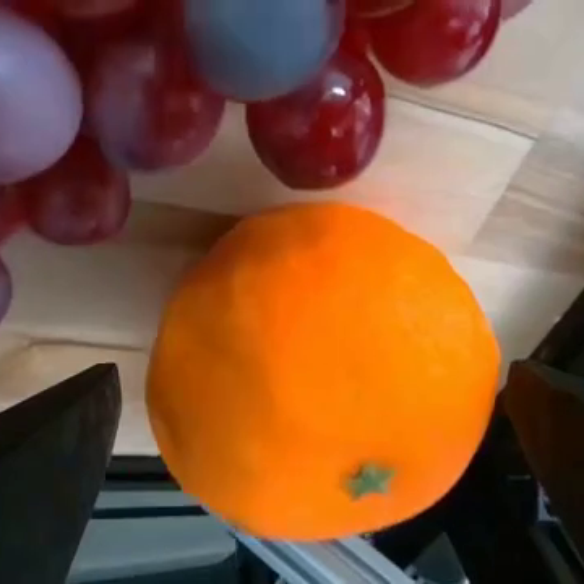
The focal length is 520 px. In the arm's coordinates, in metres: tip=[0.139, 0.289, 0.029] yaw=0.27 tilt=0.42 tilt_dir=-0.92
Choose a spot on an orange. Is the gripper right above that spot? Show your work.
Orange: at (322, 365)
Spot straight below the gripper: (322, 379)
Gap right in the image: about -0.003 m
Gap up in the image: about 0.014 m
Image right, in the arm's axes = (cos(yaw), sin(yaw)) = (cos(0.27), sin(0.27)) = (0.964, 0.267)
Image up, in the arm's axes = (-sin(yaw), cos(yaw)) = (-0.267, 0.964)
Move = gap right * image right + gap up * image up = -0.003 * (0.964, 0.267) + 0.014 * (-0.267, 0.964) = (-0.007, 0.013) m
New position = tip + move = (0.139, 0.289) + (-0.007, 0.013) = (0.132, 0.302) m
Length of the move = sqrt((-0.007)^2 + 0.013^2) = 0.015 m
Lined up (within 0.02 m)? 0.015 < 0.02, so yes
